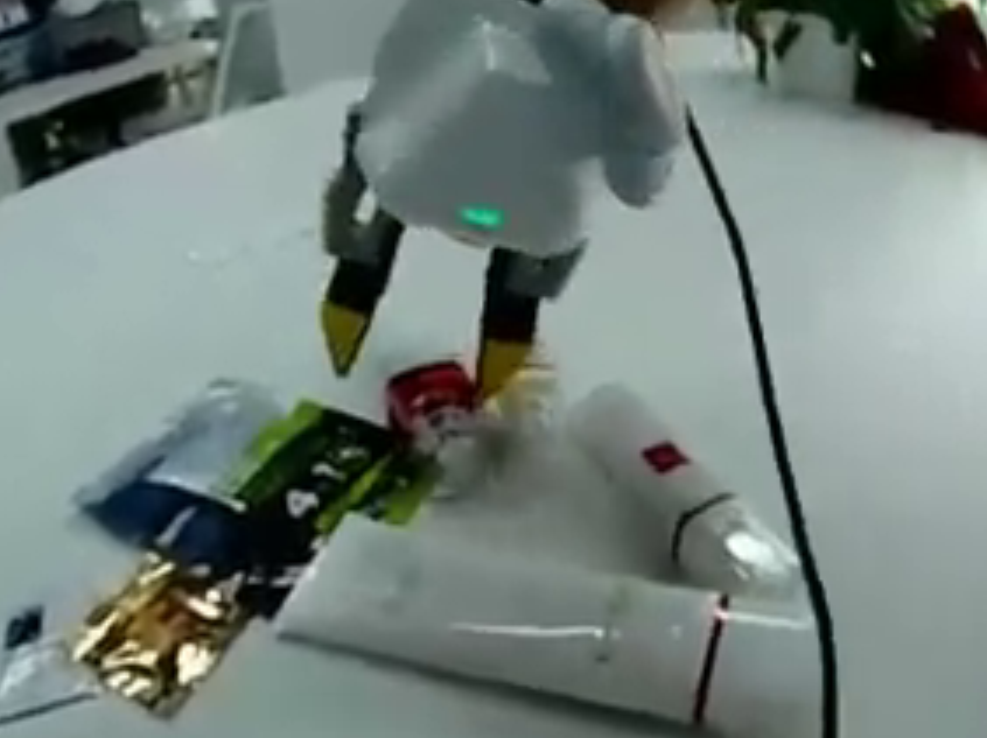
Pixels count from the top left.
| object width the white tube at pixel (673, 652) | 4.2 cm. |
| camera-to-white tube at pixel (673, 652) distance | 21.7 cm. |
